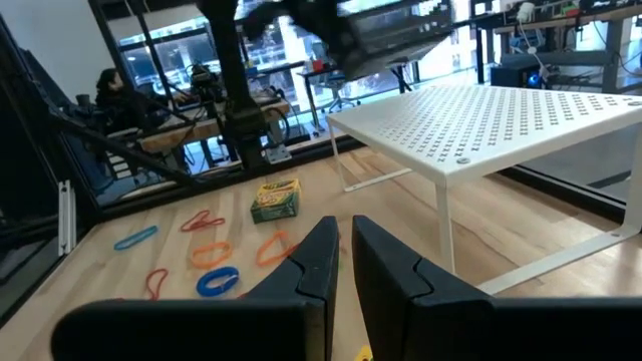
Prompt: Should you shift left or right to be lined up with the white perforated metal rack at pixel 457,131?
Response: Right

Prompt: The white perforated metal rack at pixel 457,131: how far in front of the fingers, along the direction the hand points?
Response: Approximately 8.3 inches

